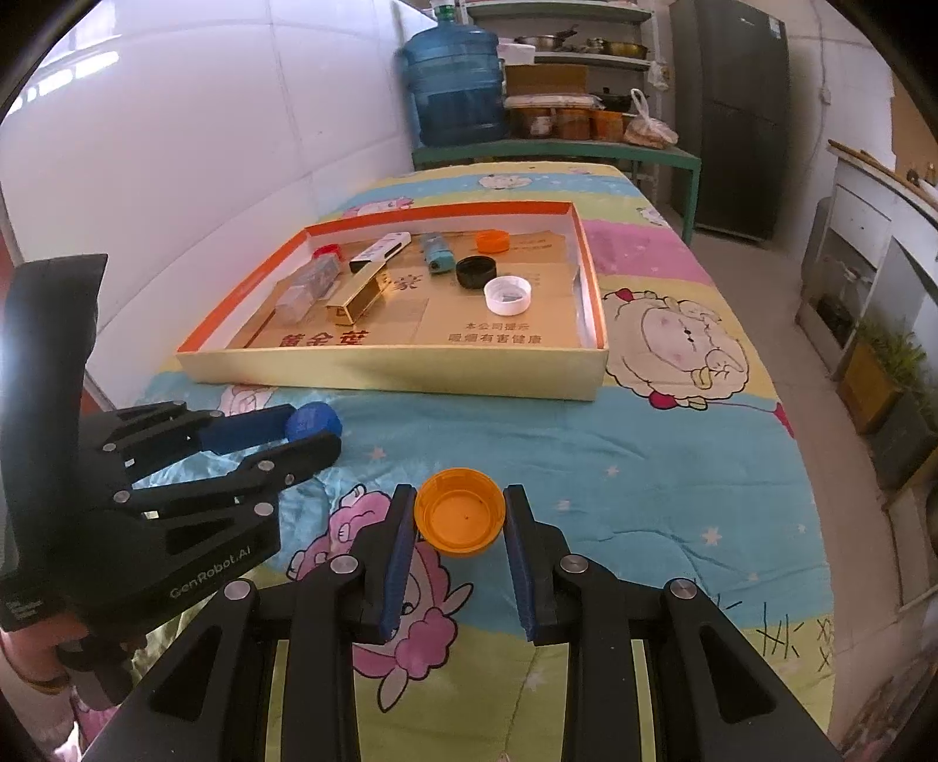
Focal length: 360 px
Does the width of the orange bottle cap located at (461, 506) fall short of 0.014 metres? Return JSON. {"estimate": false}
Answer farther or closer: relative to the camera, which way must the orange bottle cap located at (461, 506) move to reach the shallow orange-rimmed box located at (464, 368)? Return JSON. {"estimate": "farther"}
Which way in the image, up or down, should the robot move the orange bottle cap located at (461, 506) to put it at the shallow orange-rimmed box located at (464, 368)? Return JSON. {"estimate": "up"}
